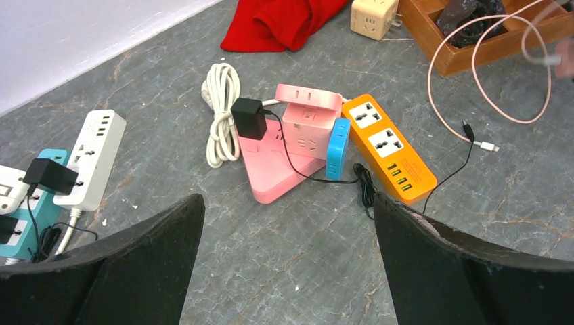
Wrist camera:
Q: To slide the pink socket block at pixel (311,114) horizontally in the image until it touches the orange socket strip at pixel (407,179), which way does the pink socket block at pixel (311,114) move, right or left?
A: right
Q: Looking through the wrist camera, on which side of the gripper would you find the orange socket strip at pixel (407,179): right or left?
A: right
